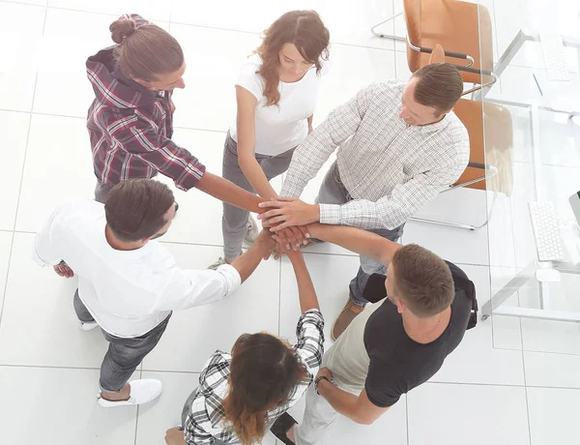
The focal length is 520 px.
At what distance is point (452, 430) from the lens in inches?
106

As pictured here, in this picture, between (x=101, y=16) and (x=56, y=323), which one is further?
(x=101, y=16)

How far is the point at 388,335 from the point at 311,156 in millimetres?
819

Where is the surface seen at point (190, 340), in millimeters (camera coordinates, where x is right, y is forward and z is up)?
(-507, 2650, -601)

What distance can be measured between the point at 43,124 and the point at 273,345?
2244 mm

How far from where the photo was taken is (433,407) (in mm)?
2723

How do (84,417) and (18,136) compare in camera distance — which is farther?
(18,136)

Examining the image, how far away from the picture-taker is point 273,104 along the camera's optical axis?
6.72ft

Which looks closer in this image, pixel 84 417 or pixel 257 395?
pixel 257 395

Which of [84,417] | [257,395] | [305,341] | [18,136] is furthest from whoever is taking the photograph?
[18,136]

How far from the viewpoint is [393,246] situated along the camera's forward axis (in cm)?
195

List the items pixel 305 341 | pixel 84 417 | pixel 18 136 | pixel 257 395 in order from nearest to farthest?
pixel 257 395 → pixel 305 341 → pixel 84 417 → pixel 18 136

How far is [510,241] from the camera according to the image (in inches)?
98.0

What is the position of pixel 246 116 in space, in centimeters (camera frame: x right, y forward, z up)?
(-17, 201, 41)

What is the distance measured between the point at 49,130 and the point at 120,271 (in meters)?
1.76

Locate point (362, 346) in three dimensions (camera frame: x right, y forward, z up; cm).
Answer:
(27, 188, -45)

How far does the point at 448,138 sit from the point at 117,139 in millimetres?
1178

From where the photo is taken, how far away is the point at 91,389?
8.13ft

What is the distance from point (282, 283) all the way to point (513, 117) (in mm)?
1543

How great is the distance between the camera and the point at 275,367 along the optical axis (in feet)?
4.68

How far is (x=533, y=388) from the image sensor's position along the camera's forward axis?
111 inches

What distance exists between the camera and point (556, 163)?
2666 mm

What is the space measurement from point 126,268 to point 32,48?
2.25 meters
